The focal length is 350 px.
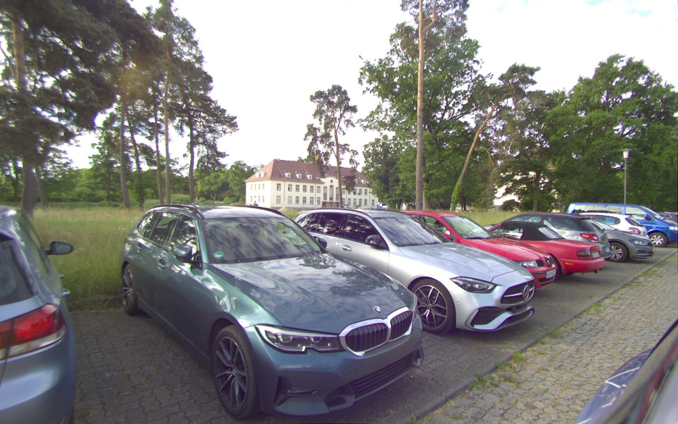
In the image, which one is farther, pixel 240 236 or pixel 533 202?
pixel 533 202

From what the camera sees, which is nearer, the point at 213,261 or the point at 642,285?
the point at 213,261

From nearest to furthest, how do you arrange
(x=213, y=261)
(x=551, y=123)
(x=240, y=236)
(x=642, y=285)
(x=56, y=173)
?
(x=240, y=236) → (x=213, y=261) → (x=642, y=285) → (x=551, y=123) → (x=56, y=173)

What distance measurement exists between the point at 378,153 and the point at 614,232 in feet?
215

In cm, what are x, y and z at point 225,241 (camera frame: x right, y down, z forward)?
(-166, 49, 537)

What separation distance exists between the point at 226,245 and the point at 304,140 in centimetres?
5401

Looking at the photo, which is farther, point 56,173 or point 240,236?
point 56,173

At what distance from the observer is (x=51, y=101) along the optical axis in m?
6.20

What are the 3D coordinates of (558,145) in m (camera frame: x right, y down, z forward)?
(33.69, -9.09, 52.72)

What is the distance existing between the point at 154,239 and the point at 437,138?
51.8 metres

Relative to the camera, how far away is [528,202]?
208 ft

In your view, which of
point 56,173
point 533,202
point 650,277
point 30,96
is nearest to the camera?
point 30,96

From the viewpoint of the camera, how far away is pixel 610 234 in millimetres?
9467

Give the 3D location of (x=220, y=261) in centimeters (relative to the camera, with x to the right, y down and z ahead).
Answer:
(-168, 76, 518)

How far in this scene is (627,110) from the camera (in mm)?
58984

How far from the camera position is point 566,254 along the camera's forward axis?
7.40m

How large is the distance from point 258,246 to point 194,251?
4.69 feet

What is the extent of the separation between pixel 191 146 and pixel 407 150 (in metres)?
29.9

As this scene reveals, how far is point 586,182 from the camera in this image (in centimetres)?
5058

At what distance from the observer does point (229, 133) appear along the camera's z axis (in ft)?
152

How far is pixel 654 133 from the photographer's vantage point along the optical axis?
5910 centimetres

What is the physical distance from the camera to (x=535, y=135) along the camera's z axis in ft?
186

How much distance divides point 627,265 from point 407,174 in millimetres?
41049
